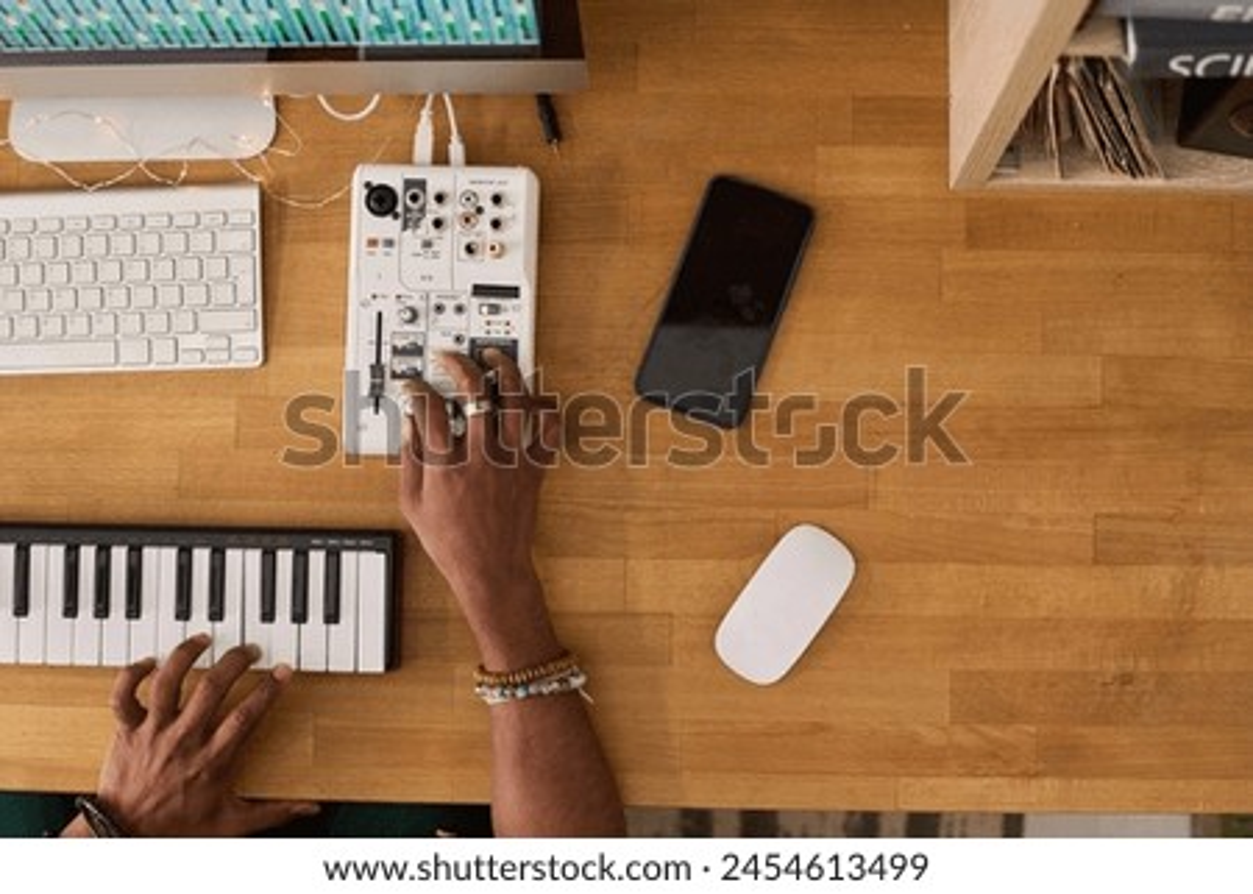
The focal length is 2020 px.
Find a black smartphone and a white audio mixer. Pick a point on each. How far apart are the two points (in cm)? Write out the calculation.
Black smartphone: pixel (725, 302), depth ≈ 133.8 cm
White audio mixer: pixel (432, 285), depth ≈ 133.7 cm
Offset in the image plane ≈ 19.4 cm
Depth offset = 133.8 − 133.7 = 0.1 cm
Distance = √(offset in the image plane² + depth offset²) = √(19.4² + 0.1²) = 19.4 cm
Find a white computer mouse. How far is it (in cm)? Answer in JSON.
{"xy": [783, 605], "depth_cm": 132.7}
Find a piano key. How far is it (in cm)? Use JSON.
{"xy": [115, 611], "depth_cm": 135.6}
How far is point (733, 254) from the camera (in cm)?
133.7
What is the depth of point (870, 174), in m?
1.338
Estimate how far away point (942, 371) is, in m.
1.337
